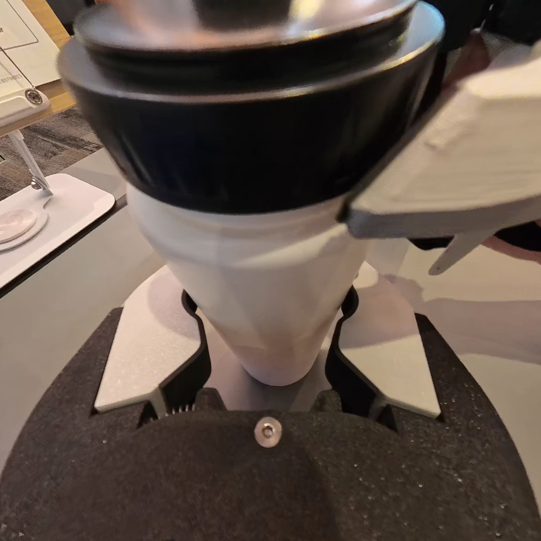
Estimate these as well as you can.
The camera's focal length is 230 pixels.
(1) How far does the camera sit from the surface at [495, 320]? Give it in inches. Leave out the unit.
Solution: 8.6
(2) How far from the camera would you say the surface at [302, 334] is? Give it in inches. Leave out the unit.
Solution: 3.6
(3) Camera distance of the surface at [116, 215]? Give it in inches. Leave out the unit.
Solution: 12.9
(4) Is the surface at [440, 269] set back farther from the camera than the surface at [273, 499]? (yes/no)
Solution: yes
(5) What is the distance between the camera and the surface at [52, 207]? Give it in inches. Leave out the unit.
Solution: 13.3
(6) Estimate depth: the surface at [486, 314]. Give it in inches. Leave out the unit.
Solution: 8.7
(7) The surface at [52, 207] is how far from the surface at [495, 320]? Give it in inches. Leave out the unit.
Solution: 21.9
